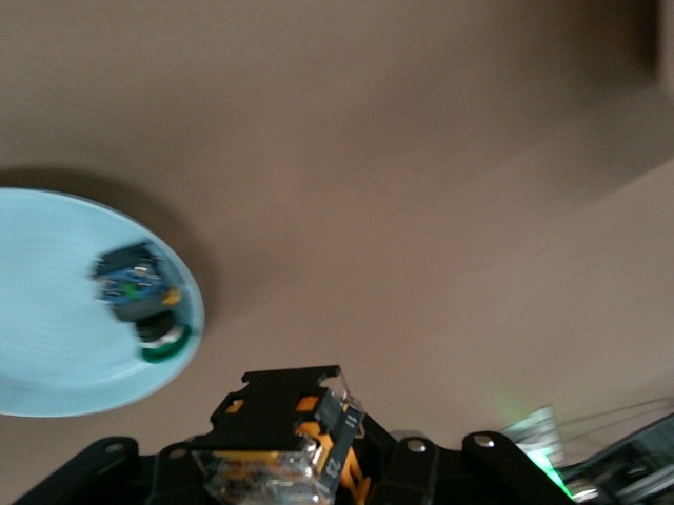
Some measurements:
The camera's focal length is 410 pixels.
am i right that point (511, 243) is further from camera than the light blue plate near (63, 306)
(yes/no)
Yes.

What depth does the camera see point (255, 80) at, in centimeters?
I'd estimate 23.5 centimeters.

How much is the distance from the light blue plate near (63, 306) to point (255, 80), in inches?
About 7.9 inches, straight-line.

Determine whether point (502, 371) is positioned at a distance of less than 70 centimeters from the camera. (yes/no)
Yes.

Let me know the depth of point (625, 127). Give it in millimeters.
It's 323 millimeters away.

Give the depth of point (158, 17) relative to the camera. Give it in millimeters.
The depth is 207 millimeters.

